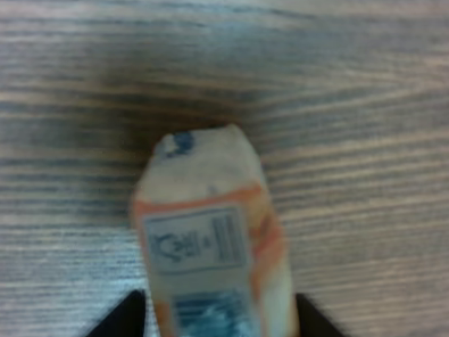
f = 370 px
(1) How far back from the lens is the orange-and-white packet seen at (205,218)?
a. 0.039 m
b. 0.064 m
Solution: b.
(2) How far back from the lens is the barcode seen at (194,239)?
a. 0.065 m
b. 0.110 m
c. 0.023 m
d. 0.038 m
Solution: a.
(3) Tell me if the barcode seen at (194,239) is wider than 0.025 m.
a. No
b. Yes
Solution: a.
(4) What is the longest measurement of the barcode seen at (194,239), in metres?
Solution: 0.018 m
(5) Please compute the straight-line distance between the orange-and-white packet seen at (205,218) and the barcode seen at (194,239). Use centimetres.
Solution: 0.4 cm
